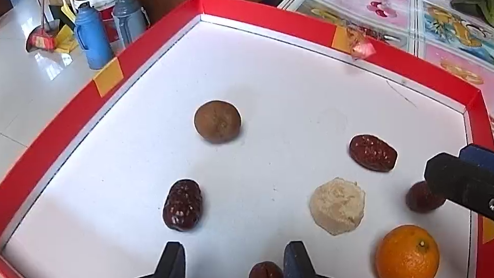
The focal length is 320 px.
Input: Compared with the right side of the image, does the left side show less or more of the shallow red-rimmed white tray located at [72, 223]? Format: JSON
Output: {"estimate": "more"}
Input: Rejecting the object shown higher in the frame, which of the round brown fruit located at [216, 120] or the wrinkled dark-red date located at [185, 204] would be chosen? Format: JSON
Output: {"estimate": "the wrinkled dark-red date"}
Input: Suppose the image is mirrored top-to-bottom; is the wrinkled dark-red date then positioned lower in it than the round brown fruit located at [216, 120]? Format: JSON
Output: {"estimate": "no"}
